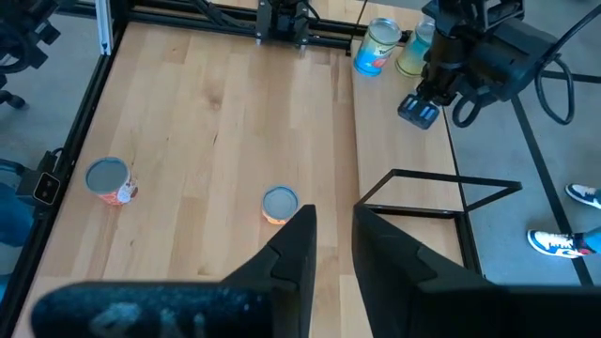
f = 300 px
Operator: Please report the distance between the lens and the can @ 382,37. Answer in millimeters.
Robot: Around 585 mm.
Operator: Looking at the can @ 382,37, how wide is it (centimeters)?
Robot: The can @ 382,37: about 6.0 cm.
